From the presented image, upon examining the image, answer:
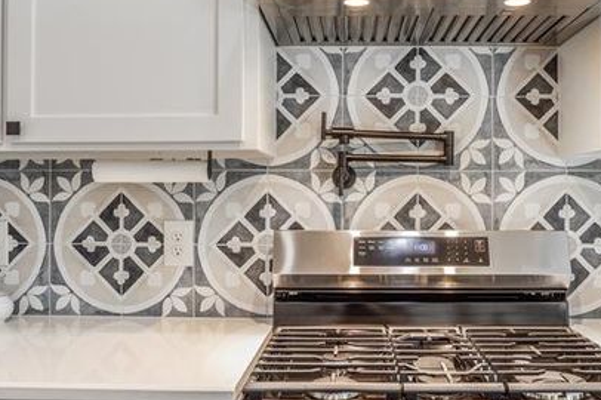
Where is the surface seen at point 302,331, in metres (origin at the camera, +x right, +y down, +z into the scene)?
(0.01, 0.33, 1.73)

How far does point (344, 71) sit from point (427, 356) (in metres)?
0.83

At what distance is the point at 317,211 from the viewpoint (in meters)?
1.93

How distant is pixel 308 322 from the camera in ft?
5.95

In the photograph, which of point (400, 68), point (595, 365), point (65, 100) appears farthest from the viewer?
point (400, 68)

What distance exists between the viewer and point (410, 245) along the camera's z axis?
1.81 metres

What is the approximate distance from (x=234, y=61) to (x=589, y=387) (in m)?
0.99

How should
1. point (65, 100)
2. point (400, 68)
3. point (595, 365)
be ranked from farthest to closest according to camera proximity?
point (400, 68), point (65, 100), point (595, 365)

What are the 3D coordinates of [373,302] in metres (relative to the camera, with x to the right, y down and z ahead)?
(0.19, 0.27, 1.81)

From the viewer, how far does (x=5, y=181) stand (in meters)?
2.01

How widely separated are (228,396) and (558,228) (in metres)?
1.08

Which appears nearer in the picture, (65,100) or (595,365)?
(595,365)

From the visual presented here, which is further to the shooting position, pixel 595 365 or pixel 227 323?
pixel 227 323

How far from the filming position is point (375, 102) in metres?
1.91

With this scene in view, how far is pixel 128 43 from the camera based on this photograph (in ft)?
5.23

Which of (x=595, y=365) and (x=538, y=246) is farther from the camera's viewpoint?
(x=538, y=246)

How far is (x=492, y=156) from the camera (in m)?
1.89

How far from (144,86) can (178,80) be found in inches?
3.2

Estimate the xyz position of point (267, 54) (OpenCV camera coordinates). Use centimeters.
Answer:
(-8, -37, 175)

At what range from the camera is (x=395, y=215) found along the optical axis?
75.1 inches

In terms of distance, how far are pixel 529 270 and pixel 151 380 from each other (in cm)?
101

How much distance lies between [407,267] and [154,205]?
73cm

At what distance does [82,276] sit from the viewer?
6.54ft
